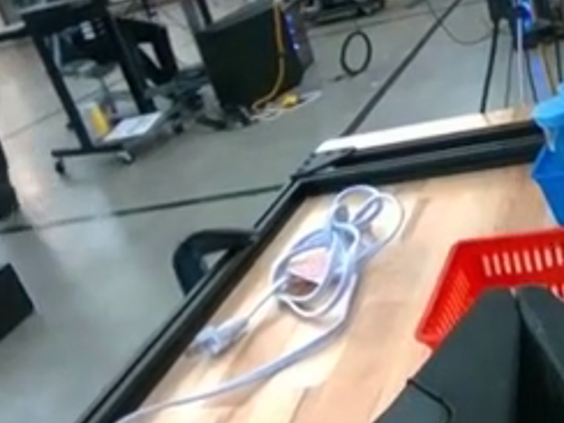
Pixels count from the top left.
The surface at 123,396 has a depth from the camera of 54.7 centimetres.
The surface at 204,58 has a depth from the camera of 447.0 centimetres.
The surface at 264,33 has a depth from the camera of 451.7 centimetres.
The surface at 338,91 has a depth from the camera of 438.2 centimetres.
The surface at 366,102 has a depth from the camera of 401.4 centimetres.
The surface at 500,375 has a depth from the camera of 7.4 centimetres.
